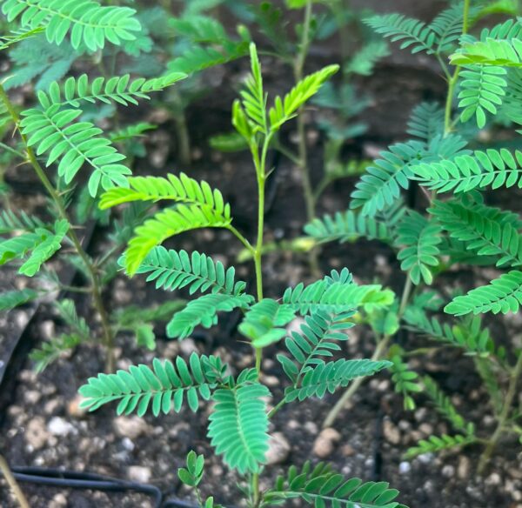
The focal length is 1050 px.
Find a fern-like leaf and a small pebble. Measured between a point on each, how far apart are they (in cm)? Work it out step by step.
Fern-like leaf: pixel (156, 386), depth ~ 26.1 cm
Small pebble: pixel (325, 442), depth ~ 33.9 cm
Offset in the image plane ~ 5.4 cm
Depth offset = 33.9 - 26.1 = 7.8 cm
Total distance = sqrt(offset in the image plane**2 + depth offset**2) = sqrt(5.4**2 + 7.8**2) = 9.5 cm
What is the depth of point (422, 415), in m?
0.346
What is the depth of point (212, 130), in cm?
42.9
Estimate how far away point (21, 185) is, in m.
0.398
